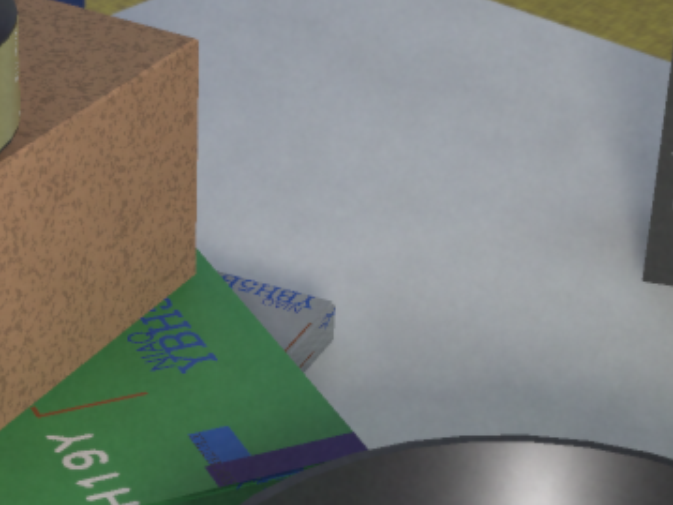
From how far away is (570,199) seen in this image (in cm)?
72.8

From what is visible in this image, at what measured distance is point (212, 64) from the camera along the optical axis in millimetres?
809

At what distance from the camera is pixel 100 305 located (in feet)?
1.90

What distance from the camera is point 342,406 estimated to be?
612 mm

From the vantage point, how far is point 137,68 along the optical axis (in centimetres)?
56.9

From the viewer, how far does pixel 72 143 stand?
54.4 centimetres
